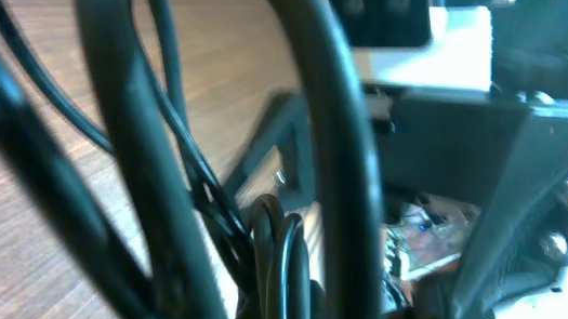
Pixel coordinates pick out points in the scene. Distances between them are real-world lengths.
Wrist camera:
Say how far pixel [3, 212] is from pixel [35, 256]. Write numbers in words.

Four centimetres.

How far is pixel [560, 125] away from pixel [246, 173]? Write numbers in words.

Eleven centimetres.

Depth-wise, pixel [60, 44] or pixel [35, 256]: which comes first?

Pixel [35, 256].

Which of pixel [484, 162] and pixel [3, 212] is at the front, depth-wise?

Pixel [484, 162].

I want the one farther from the camera, pixel [111, 184] or pixel [246, 173].

Pixel [111, 184].

Please report the distance between the lens and pixel [560, 125]. Write numbers in words.

Ten centimetres.

Q: distance between pixel [484, 162] and pixel [60, 44]? Write numbers in words.

Thirty-eight centimetres.

